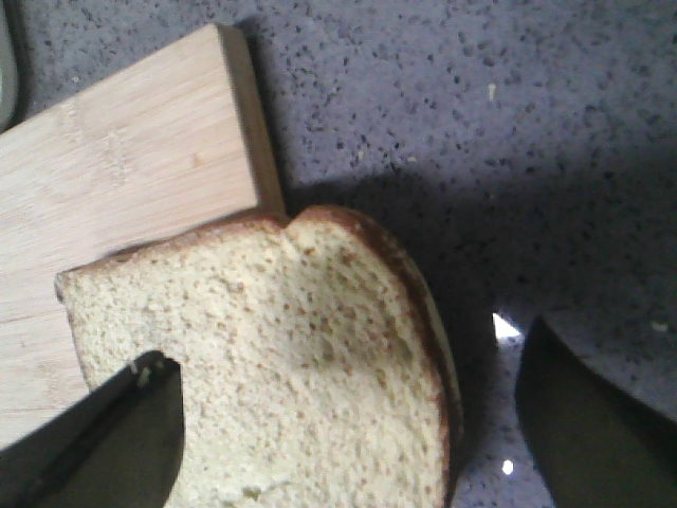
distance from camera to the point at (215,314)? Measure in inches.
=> 6.8 inches.
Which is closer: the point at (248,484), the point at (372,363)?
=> The point at (372,363).
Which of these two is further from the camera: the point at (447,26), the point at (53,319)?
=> The point at (53,319).
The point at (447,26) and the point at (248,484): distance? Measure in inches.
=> 6.3 inches.
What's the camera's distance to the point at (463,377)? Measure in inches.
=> 6.7 inches.
